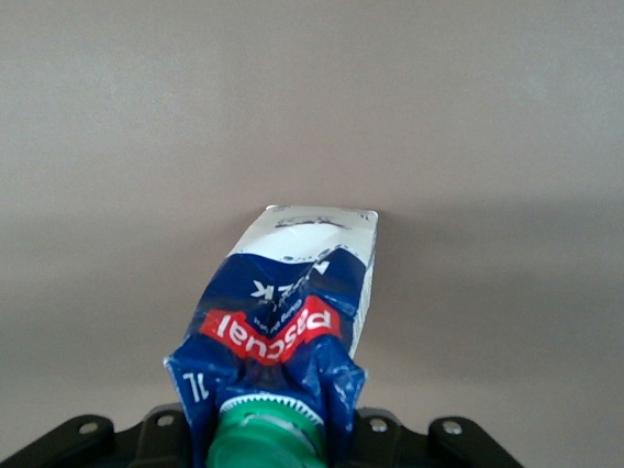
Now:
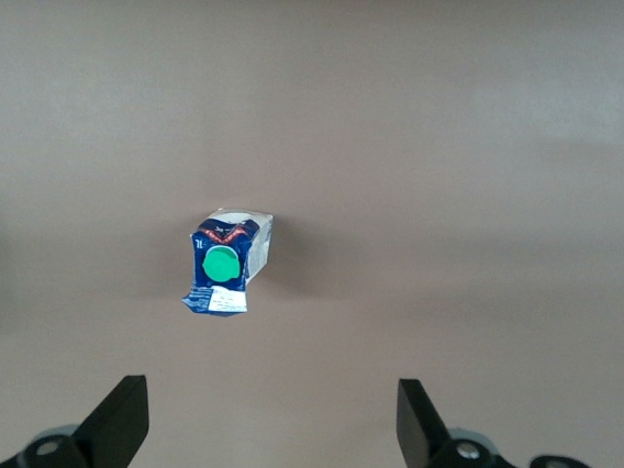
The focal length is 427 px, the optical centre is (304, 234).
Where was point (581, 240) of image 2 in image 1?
out of view
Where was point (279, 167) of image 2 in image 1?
[375, 127]
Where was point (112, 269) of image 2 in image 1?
[73, 329]
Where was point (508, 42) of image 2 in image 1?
out of view
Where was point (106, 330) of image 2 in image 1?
hidden
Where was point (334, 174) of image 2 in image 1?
[487, 136]
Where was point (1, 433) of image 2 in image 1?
out of view
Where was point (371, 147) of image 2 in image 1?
[567, 76]
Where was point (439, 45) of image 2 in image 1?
out of view
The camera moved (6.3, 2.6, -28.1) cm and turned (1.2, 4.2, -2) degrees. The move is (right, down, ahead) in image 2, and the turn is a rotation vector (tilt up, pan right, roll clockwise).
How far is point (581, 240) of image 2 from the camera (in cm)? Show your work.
Same point in image 1: out of view, so can't triangulate
Depth by eye ≈ 58.4 cm
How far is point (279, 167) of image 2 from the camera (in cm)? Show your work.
Same point in image 1: (375, 127)
Lens distortion: small
With the camera's turn undone = (375, 127) rotated by (-1.2, -4.2, 2) degrees = (346, 139)
Parallax in x = 346 - 279 = 67 px
Pixels from centre = 346 - 304 = 42 px
Depth = (focal length × move right - pixels from centre × move ahead) / parallax = (427 × 6.3 - 42 × (-28.1)) / 67 = (2690.1 - (-1180.2)) / 67 = 3870.3 / 67 = 57.8 cm
